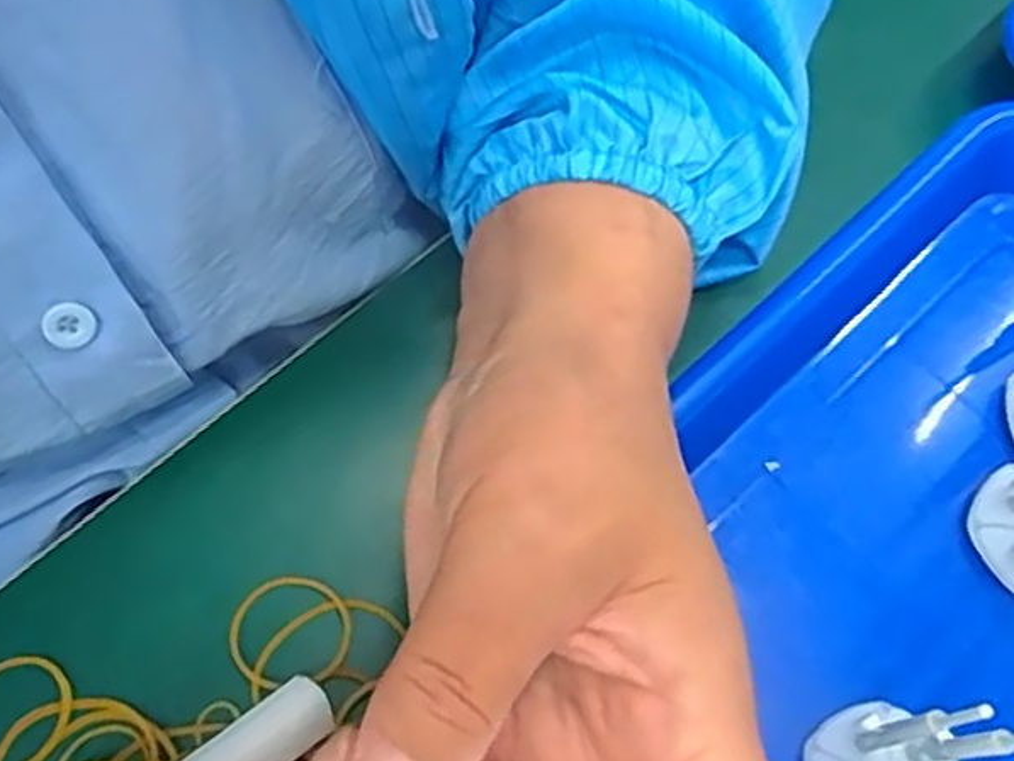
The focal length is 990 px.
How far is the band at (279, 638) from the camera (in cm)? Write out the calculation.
Endpoints: (227, 638), (350, 638)
Actual span ≈ 3.5 cm
Span in pixels = 350 − 227 = 123 px
Distance = focal length × actual span ÷ span in pixels = 990 × 3.5 ÷ 123 = 28.2 cm
